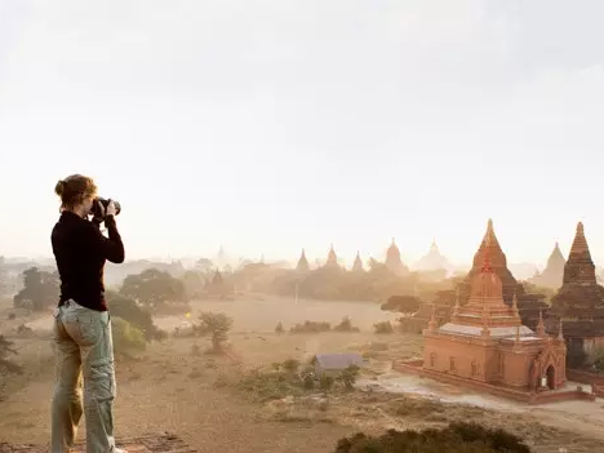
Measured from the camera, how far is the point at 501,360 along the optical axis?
71.8ft

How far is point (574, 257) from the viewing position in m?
31.7

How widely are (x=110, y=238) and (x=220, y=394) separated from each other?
696 inches

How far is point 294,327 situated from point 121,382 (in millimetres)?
19838

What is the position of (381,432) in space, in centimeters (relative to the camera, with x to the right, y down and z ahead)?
(211, 550, 1572)

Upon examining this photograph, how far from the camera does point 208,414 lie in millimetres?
18158

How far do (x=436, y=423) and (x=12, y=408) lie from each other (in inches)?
518

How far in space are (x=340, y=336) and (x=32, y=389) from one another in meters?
20.2

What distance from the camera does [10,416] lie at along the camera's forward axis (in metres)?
17.8

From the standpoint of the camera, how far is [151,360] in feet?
89.6

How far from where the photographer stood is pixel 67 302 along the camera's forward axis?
4.19m

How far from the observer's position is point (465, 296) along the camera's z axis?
31.1 meters

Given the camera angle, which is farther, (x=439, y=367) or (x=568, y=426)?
(x=439, y=367)

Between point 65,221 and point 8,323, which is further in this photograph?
point 8,323

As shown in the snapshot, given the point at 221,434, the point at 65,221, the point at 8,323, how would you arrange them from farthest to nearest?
the point at 8,323 → the point at 221,434 → the point at 65,221

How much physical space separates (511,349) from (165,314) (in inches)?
1375

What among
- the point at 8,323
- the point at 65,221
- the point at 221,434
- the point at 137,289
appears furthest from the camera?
the point at 137,289

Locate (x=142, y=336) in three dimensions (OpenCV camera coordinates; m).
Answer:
(-7.76, 5.35, 28.82)

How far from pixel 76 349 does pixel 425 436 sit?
886 centimetres

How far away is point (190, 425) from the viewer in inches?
669

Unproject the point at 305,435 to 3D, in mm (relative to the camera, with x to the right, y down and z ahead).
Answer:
(88, 5646, 15943)

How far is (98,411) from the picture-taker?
4150mm

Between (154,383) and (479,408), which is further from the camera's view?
(154,383)
